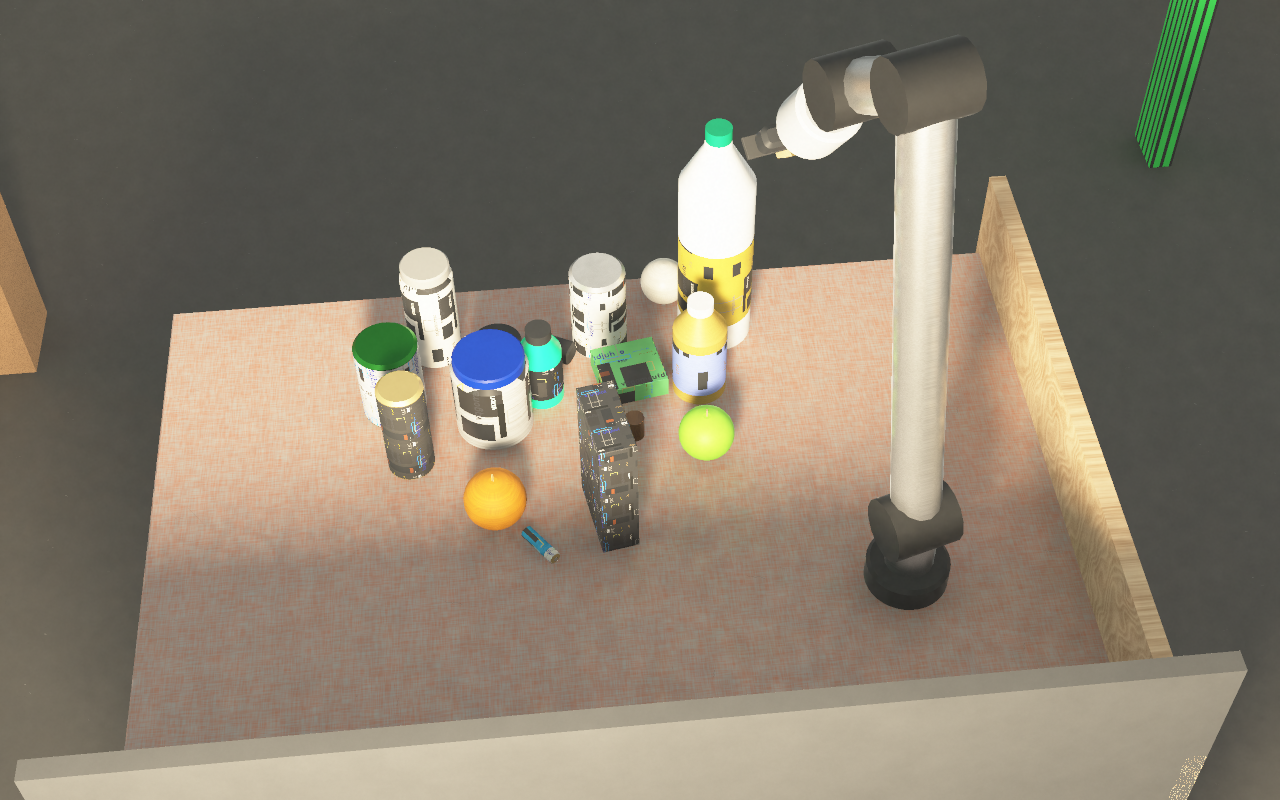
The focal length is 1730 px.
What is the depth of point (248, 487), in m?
1.957
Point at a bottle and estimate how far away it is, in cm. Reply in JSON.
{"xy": [699, 351], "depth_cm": 196.0}
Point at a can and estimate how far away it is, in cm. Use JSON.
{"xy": [597, 302], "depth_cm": 199.8}
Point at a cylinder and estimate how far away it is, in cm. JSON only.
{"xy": [636, 424], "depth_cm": 197.2}
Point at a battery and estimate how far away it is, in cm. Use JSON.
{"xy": [540, 544], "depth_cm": 188.3}
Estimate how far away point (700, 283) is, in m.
2.003
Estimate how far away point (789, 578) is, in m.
1.866
